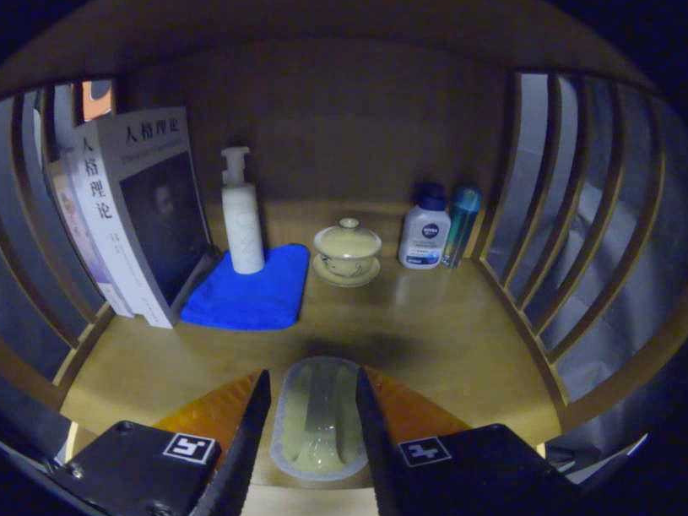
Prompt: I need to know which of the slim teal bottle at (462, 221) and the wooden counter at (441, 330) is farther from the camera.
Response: The slim teal bottle.

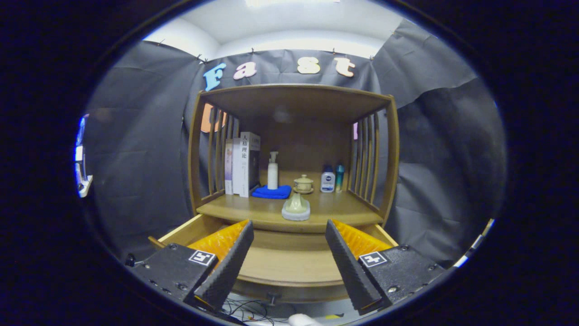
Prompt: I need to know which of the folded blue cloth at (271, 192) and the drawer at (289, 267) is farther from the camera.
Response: The folded blue cloth.

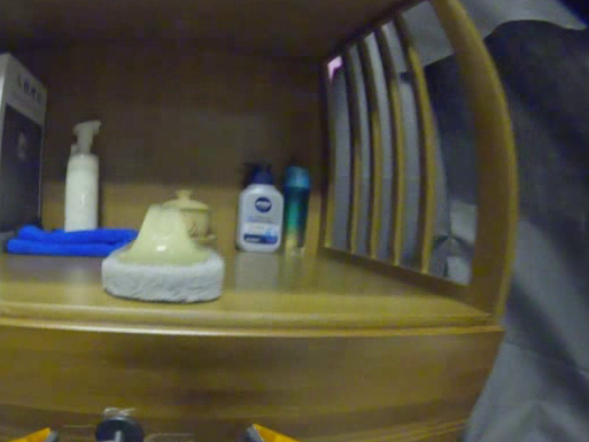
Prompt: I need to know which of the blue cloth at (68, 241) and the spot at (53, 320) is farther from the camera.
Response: The blue cloth at (68, 241).

